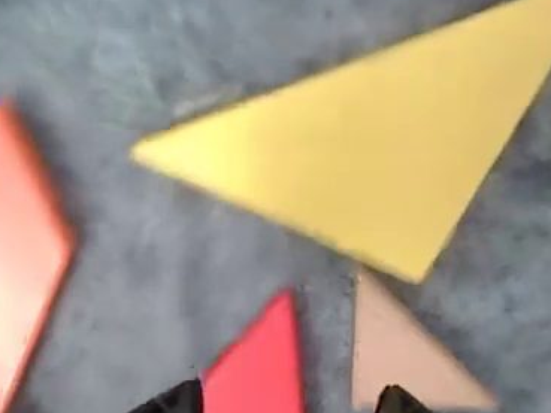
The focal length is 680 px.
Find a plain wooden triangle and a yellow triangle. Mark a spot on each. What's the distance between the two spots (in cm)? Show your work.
Plain wooden triangle: at (396, 352), depth ≈ 15.3 cm
Yellow triangle: at (366, 155), depth ≈ 13.9 cm
Gap in the image plane ≈ 4.3 cm
Depth gap = 15.3 - 13.9 = 1.4 cm
Straight-line distance = √(gap in the image plane² + depth gap²) = √(4.3² + 1.4²) = 4.5 cm
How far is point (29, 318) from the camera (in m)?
0.152
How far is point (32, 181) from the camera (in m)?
0.141
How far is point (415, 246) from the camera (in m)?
0.145
